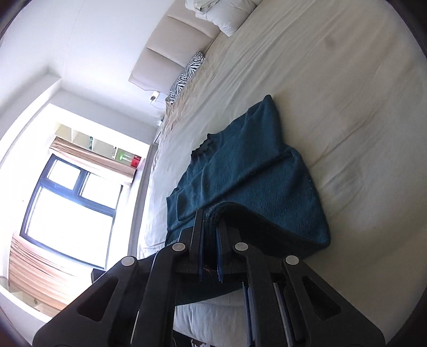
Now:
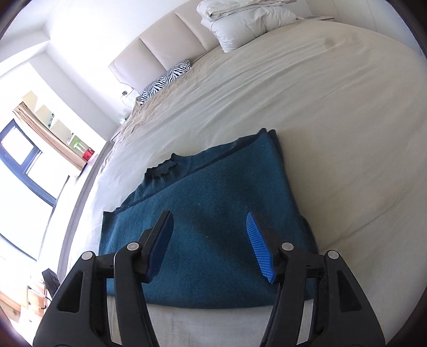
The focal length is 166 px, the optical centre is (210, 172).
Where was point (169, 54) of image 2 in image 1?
[180, 52]
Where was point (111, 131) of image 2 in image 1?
[152, 134]
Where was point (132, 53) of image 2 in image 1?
[146, 62]
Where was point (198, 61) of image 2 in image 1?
[209, 51]
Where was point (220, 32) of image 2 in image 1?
[217, 20]
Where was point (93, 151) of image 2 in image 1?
[139, 157]
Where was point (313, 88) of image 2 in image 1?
[297, 51]
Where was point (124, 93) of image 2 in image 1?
[152, 98]
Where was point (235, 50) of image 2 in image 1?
[236, 32]
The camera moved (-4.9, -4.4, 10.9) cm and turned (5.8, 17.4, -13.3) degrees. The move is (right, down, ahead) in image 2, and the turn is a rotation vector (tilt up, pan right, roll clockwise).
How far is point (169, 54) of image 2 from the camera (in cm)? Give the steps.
Same point in image 1: (180, 52)
Lens distortion: too large to triangulate
Estimated depth ~ 136.1 cm
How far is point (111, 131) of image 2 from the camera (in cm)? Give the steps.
Same point in image 1: (152, 134)
Lens distortion: too large to triangulate
Estimated depth ~ 220.0 cm
